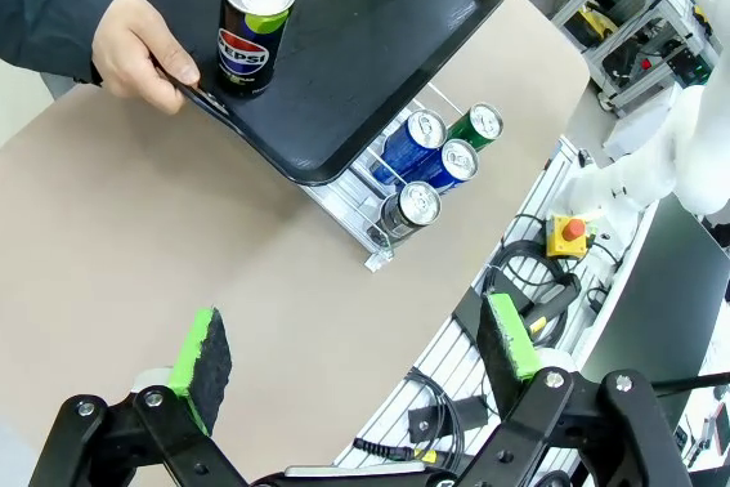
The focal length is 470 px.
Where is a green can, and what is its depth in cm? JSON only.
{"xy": [479, 126], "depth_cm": 55.9}
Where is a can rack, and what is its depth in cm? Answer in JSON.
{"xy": [353, 197], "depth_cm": 63.1}
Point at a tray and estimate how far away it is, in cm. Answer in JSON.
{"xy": [362, 45], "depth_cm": 47.5}
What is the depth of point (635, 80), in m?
1.974
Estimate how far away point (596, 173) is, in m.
0.868
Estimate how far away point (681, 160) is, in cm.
62.1
